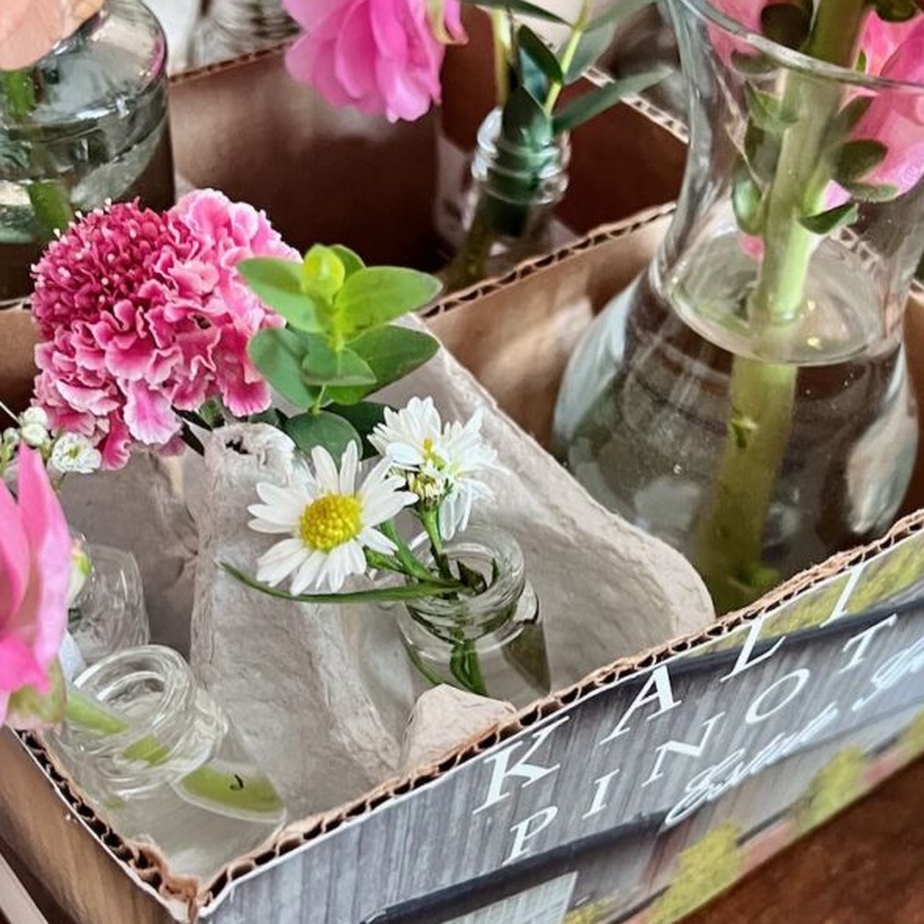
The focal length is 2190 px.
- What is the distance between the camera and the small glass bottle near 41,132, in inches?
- ~19.2in
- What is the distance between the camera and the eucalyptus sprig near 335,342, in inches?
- ~16.1in
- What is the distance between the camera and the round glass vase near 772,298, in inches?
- ~18.4in
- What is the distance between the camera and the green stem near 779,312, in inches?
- ~18.5in
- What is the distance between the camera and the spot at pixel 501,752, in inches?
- ~15.9in
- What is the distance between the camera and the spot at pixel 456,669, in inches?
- ~17.8in
